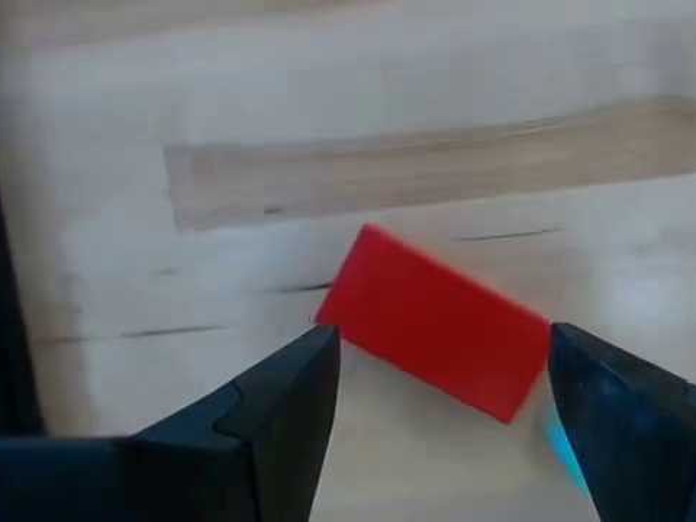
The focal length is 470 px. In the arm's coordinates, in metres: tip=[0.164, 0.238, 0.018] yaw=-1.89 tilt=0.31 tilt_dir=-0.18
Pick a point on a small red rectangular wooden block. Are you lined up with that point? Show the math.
Small red rectangular wooden block: pixel (432, 319)
Going straight down, the gripper lands at: (447, 335)
Gap right in the picture ≈ -0.003 m
Gap up in the picture ≈ 0.004 m
Picture right, in the arm's axes = (cos(yaw), sin(yaw)) = (cos(-1.89), sin(-1.89)) = (-0.314, -0.949)
Picture up, in the arm's axes = (-sin(yaw), cos(yaw)) = (0.949, -0.314)
Move = gap right * picture right + gap up * picture up = -0.003 * (-0.314, -0.949) + 0.004 * (0.949, -0.314) = (0.005, 0.002) m
New position = tip + move = (0.164, 0.238) + (0.005, 0.002) = (0.169, 0.240) m
Distance to move = sqrt(0.005^2 + 0.002^2) = 0.005 m
Lined up (within 0.02 m)? 0.005 < 0.02, so yes
